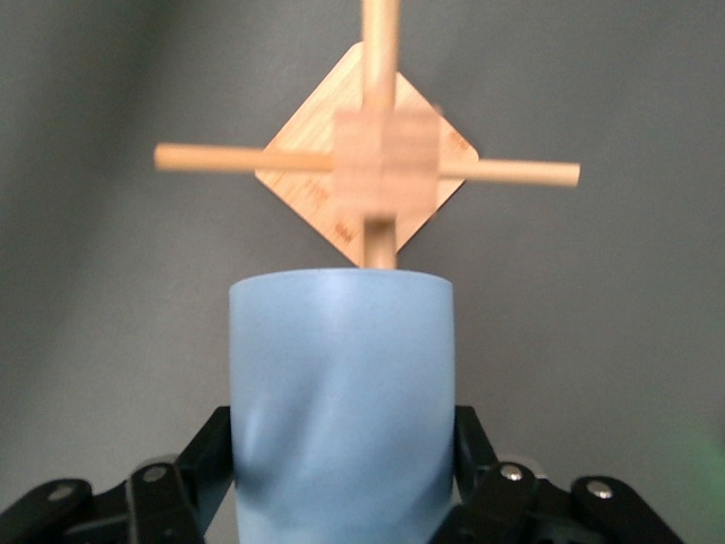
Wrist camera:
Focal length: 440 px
Of the spot at (588,296) and the cup at (341,396), the camera is closer to the cup at (341,396).
Of the spot at (80,462) and the spot at (350,383), the camera is closer to the spot at (350,383).
The depth of the spot at (210,195) is 44 cm.
Relative to the camera, the spot at (468,230) sits at a depth of 45 cm.
A string stretched from the spot at (350,383) to the spot at (210,195) would measure 38 cm.
The distance from the camera to the spot at (521,27) is 41 cm.
The vector from the cup at (341,396) to the spot at (471,66) has a length of 39 cm.
The z-distance from the camera to the spot at (471,66) is 41 cm.
